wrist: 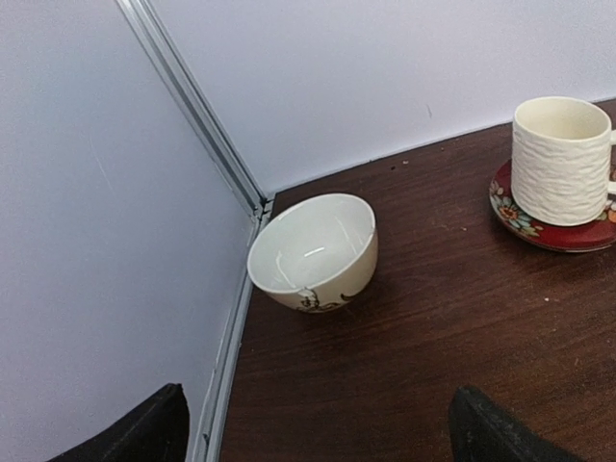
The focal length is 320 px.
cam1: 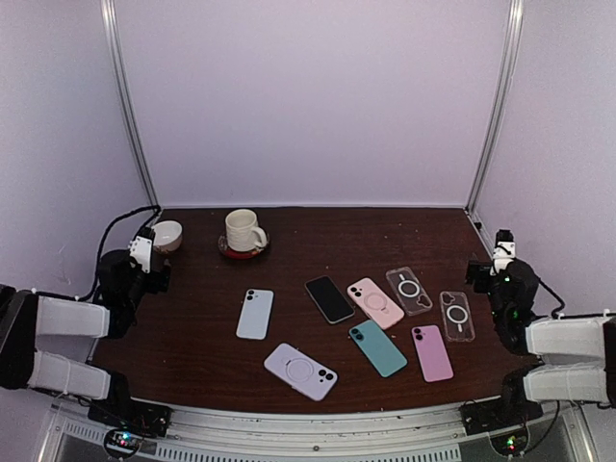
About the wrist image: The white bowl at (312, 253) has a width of 11.5cm.
